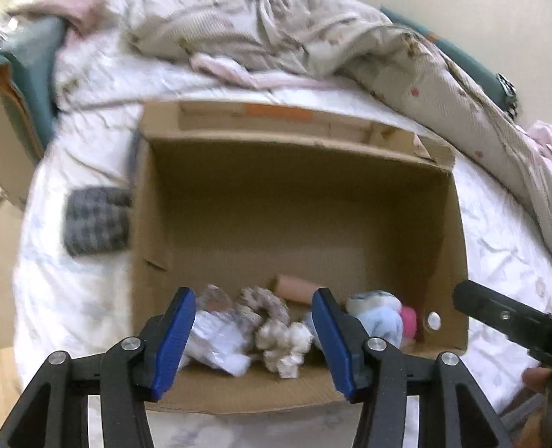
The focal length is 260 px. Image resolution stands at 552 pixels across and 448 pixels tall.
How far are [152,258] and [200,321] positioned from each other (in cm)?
6.6

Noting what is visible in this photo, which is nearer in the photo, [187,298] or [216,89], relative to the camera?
[187,298]

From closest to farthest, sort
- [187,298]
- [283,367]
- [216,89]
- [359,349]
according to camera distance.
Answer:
[359,349] → [187,298] → [283,367] → [216,89]

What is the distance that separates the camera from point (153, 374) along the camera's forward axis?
2.48 inches

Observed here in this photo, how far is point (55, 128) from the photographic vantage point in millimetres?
357

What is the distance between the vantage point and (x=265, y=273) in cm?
25.9

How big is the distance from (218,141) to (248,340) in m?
0.174

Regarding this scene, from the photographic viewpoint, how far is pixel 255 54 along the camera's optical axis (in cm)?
57.4

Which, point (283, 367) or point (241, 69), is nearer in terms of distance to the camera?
point (283, 367)

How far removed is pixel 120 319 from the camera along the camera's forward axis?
0.220 meters

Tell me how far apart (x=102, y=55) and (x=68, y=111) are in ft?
0.966

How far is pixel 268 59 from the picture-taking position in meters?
0.582

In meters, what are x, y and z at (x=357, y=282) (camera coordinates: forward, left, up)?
(0.279, -0.091, -0.065)

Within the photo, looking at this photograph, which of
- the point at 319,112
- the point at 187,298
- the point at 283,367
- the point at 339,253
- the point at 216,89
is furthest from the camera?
the point at 216,89

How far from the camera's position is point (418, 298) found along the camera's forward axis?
0.879 feet

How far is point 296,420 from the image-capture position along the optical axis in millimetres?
202

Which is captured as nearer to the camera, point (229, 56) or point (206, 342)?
point (206, 342)

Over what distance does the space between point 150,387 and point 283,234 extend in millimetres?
223

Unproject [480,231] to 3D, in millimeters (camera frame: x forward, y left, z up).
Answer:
(385, -385, -13)

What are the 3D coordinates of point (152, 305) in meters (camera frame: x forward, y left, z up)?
(0.178, 0.093, -0.062)

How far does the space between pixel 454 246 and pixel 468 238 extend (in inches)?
8.48

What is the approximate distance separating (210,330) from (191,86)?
51.2cm

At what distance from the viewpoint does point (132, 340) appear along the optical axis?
0.073 metres
